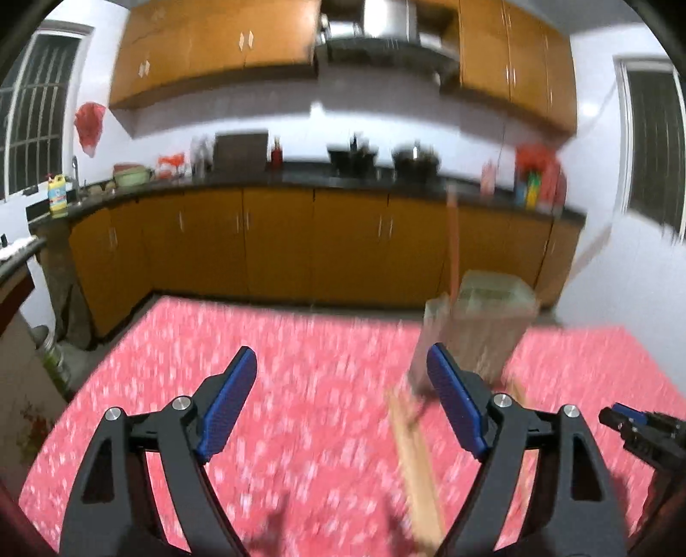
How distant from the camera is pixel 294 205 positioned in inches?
51.87

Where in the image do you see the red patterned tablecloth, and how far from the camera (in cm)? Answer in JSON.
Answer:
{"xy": [300, 386], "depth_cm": 32.3}

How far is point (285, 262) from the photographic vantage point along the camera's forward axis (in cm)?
145.7

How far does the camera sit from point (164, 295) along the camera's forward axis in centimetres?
155.4

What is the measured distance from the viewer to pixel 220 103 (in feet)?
4.964

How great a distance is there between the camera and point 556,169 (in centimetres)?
137.3

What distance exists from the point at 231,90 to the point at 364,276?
1.686m

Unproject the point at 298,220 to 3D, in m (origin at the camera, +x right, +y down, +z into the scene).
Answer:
(-0.231, -0.303, 1.352)

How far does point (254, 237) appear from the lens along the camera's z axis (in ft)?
4.546

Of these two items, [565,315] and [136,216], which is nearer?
[136,216]

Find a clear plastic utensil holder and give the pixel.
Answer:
(480,326)

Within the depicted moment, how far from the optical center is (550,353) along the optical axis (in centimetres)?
38.9

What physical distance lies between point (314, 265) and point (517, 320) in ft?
4.197

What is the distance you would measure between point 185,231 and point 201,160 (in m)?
0.639

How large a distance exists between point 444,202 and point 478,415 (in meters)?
1.423

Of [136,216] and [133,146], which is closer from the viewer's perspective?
[136,216]

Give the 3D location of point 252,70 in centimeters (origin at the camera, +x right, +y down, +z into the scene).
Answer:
(-56.4, -130.5, 120.4)

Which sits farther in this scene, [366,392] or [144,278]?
[144,278]

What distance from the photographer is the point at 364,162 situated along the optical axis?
1428 millimetres
